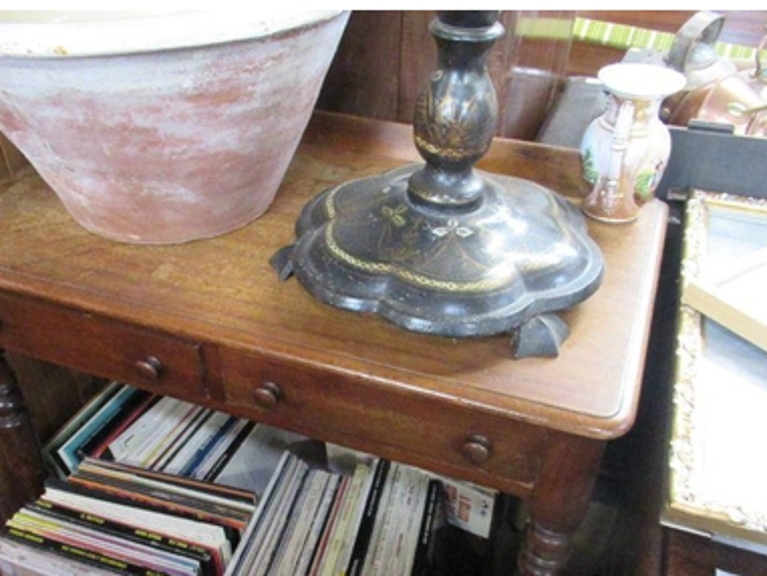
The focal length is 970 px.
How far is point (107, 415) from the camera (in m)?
1.681
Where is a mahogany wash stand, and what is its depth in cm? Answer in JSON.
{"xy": [315, 349], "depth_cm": 111.1}
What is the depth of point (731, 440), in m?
1.064
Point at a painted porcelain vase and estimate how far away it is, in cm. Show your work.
Pixel: (627, 141)
Endpoints: (608, 220), (647, 65)
Span in pixels = sqrt((647 - 608)^2 + (220 - 65)^2) = 160 px
Physical span ≈ 19.9 cm
Depth = focal length * physical span / span in pixels = 970 * 19.9 / 160 = 120.6 cm
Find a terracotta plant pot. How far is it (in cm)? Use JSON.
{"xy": [139, 107], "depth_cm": 106.4}
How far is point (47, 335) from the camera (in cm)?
130.9
